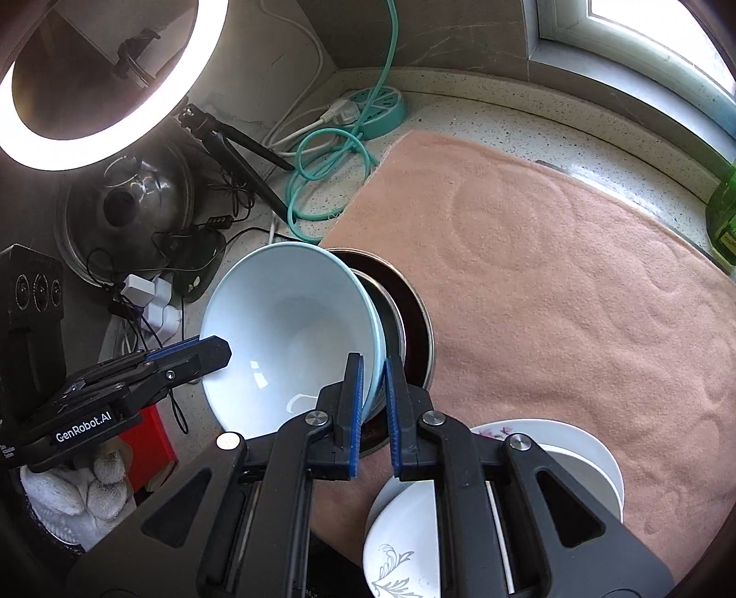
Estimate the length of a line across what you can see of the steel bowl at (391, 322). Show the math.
Actual span ~ 5.5 cm
Edges: (371, 278), (404, 364)
Span in pixels = sqrt((404 - 371)**2 + (364 - 278)**2) = 92 px
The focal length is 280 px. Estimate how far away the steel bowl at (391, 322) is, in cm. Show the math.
Depth = focal length * actual span / span in pixels = 280 * 5.5 / 92 = 16.7 cm
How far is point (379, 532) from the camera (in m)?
0.14
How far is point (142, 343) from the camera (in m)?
0.38
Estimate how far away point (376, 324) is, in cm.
11.6
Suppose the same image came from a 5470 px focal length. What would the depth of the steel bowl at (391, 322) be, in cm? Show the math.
Depth = focal length * actual span / span in pixels = 5470 * 5.5 / 92 = 327.0 cm
